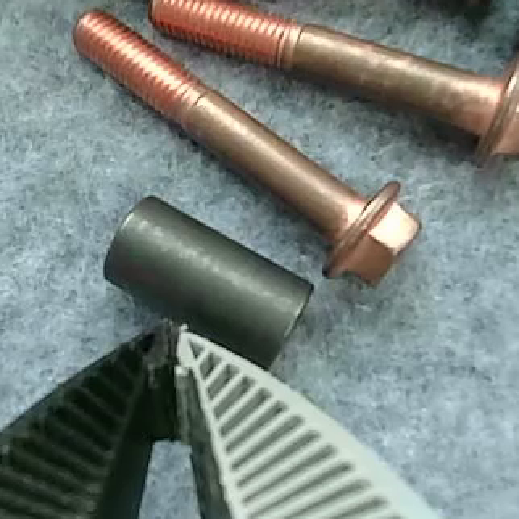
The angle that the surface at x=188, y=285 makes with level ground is 15 degrees.
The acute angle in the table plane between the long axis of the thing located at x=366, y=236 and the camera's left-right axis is 43 degrees.
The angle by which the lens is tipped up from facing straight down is 4 degrees.
